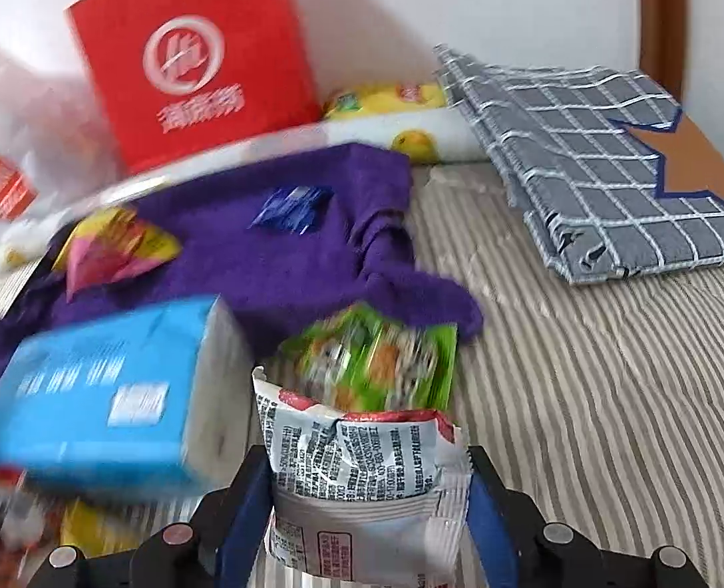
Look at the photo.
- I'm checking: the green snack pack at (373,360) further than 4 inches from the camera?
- yes
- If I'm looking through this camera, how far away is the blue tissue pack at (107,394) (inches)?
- Maybe 5.7 inches.
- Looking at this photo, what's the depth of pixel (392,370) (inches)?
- Roughly 6.5 inches.
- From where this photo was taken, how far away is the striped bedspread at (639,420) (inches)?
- Estimated at 6.4 inches.
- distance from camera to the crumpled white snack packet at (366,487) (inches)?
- Looks like 3.8 inches.
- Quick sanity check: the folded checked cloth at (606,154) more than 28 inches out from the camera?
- no
